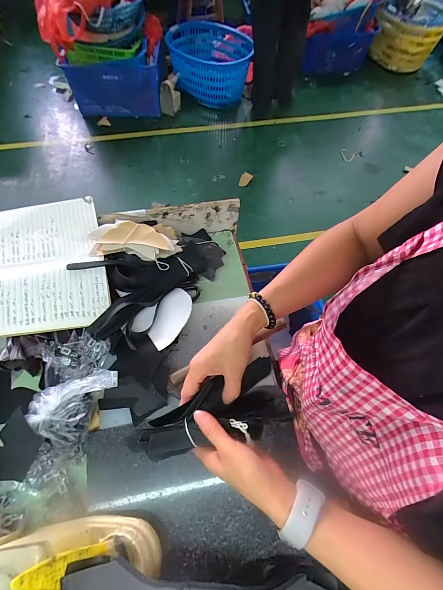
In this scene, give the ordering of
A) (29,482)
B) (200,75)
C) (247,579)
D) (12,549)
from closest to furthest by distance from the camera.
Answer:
1. (12,549)
2. (247,579)
3. (29,482)
4. (200,75)

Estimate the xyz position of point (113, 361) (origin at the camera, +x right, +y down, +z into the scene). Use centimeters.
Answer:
(-19.4, 11.9, 49.0)

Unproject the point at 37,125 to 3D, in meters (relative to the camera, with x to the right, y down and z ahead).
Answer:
(-1.408, -1.285, 2.165)

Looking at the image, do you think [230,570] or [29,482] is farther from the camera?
[29,482]

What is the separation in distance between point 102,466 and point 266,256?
4.874 ft

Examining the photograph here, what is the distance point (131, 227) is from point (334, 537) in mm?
554

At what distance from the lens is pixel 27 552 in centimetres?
28.8

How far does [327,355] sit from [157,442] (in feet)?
0.768

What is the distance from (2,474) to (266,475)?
40.4 cm

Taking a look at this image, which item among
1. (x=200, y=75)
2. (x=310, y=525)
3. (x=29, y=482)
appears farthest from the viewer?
(x=200, y=75)

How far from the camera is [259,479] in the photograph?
11.32 inches

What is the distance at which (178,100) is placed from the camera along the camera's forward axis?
7.623 feet

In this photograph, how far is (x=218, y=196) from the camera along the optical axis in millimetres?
2077

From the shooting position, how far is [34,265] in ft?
1.697

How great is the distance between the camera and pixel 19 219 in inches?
21.97

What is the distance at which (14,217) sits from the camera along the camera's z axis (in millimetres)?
558

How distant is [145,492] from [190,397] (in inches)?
7.21

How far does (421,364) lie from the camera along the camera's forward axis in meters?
0.202

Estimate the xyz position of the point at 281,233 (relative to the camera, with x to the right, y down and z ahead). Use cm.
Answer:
(37.0, -38.1, 185.5)

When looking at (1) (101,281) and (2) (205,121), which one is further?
(2) (205,121)

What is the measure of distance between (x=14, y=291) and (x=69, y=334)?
0.377 feet

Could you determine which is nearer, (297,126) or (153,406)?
(153,406)

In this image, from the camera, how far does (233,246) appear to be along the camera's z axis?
27.04 inches
